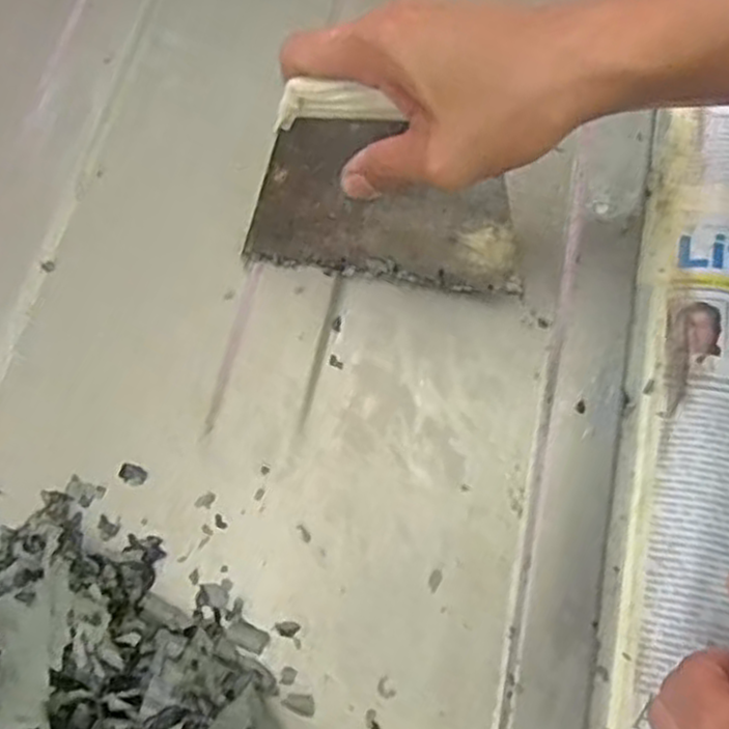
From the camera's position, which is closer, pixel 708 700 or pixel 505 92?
pixel 708 700

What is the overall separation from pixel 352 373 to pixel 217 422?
0.228 ft

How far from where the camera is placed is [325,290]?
1.325ft

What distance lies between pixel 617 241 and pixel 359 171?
0.484 ft

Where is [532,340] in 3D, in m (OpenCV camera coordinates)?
(0.084, -0.012, 0.397)

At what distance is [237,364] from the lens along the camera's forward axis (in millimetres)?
392

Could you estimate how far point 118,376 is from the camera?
0.396 metres

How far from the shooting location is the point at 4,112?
0.454 m

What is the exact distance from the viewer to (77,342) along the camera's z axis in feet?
1.322

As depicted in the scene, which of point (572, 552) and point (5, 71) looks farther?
point (5, 71)

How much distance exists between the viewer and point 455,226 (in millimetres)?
380

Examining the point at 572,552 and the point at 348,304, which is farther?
the point at 348,304

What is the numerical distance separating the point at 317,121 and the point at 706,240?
21.2 cm

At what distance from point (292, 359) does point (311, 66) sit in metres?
0.136

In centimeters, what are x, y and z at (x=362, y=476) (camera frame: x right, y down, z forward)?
(-0.1, 5.3, 37.5)

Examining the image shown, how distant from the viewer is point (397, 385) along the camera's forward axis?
39.0 cm

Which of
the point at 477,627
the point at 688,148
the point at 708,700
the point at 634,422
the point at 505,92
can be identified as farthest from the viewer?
the point at 688,148

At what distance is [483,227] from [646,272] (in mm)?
104

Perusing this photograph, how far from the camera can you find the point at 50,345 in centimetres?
40.3

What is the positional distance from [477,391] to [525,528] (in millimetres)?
69

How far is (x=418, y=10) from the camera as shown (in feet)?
1.036

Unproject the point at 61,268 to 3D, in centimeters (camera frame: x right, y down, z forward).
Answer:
(-15.8, -5.0, 41.8)

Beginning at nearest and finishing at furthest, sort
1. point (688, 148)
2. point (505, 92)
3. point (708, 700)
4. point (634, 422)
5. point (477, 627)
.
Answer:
point (708, 700) → point (505, 92) → point (477, 627) → point (634, 422) → point (688, 148)
